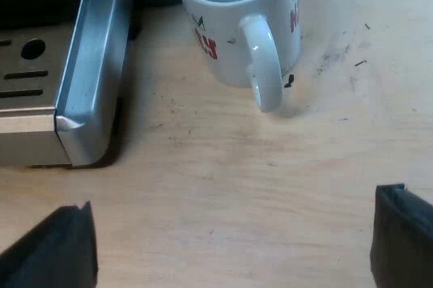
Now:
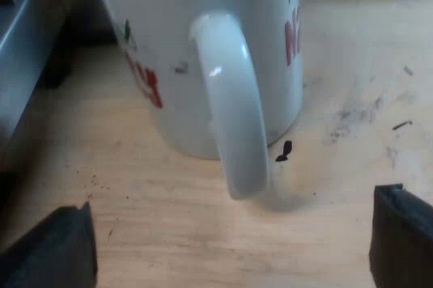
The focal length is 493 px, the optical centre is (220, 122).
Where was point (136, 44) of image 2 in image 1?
[205, 28]
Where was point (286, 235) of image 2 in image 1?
[291, 130]
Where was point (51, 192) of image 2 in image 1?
[148, 110]
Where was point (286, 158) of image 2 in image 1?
[290, 85]
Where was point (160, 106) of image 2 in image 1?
[216, 58]
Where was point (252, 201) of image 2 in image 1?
[271, 112]
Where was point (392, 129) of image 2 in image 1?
[355, 65]
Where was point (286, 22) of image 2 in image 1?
[291, 10]
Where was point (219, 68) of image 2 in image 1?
[257, 46]
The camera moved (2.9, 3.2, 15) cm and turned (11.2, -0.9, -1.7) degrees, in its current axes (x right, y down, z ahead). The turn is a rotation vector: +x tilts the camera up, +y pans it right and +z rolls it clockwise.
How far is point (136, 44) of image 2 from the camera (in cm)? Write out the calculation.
Match in image 1: (205, 28)
Lens distortion: small
Without the rotation = (205, 28) rotated by (-11.2, 0.9, 1.7) degrees = (214, 125)
Shift in y = 125 − 44 = 81 px
Pixels from centre = 125 − 122 = 3 px
Depth = (focal length × move down − pixels from centre × move ahead) ÷ shift = (493 × 3.2 − 3 × 15) ÷ 81 = (1577.6 − 45) ÷ 81 = 1532.6 ÷ 81 = 18.9 cm
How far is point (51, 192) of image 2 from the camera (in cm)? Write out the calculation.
Match in image 1: (148, 110)
Lens distortion: small
Without the rotation = (148, 110) rotated by (-11.2, 0.9, 1.7) degrees = (154, 205)
Shift in x = 154 − 51 = 103 px
Pixels from centre = 154 − 220 = -66 px
Depth = (focal length × move right − pixels from centre × move ahead) ÷ shift = (493 × 2.9 − (-66) × 15) ÷ 103 = (1429.7 − (-990)) ÷ 103 = 2419.7 ÷ 103 = 23.5 cm
